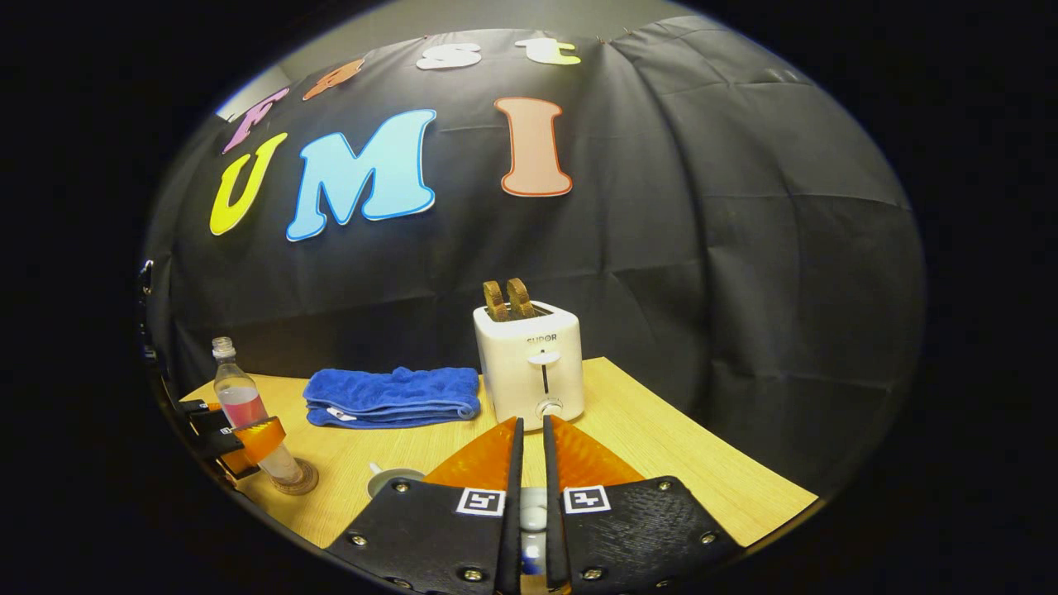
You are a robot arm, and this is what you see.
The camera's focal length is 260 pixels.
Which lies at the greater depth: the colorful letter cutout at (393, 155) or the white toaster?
The colorful letter cutout.
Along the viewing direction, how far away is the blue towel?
14.3 in.
